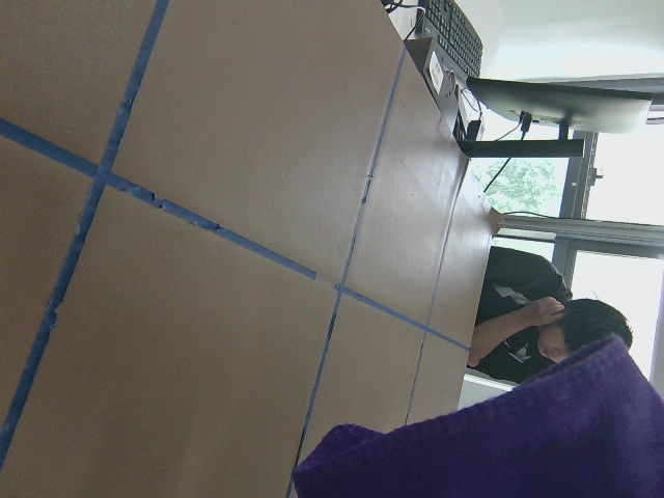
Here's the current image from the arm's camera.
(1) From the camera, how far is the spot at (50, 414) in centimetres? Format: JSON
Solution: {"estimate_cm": 34.7}
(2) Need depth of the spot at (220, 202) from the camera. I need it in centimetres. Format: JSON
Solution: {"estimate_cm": 46.6}
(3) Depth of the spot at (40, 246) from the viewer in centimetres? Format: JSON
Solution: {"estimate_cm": 32.8}
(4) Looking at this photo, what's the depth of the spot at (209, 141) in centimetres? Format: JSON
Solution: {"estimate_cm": 44.4}
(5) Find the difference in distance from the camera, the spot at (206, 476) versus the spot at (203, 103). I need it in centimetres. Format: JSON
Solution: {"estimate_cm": 6.6}
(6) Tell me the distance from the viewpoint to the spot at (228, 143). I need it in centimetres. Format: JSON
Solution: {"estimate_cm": 46.5}
